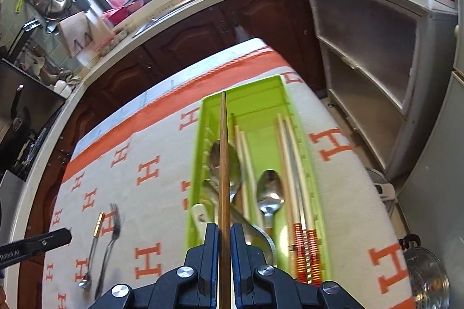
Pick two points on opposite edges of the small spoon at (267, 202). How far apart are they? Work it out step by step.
Real size ~ 2.7 cm
Edge pixels: (257, 204), (284, 200)
Size in pixels = sqrt((284 - 257)**2 + (204 - 200)**2) = 27 px
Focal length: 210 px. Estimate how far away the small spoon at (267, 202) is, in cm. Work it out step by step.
Distance from the camera = focal length * real size / size in pixels = 210 * 2.7 / 27 = 21.0 cm
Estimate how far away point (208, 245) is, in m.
0.10
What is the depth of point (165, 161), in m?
0.32
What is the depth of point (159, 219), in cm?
26.9
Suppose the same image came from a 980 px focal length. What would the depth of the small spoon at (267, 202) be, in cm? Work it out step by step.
Distance from the camera = focal length * real size / size in pixels = 980 * 2.7 / 27 = 98.0 cm
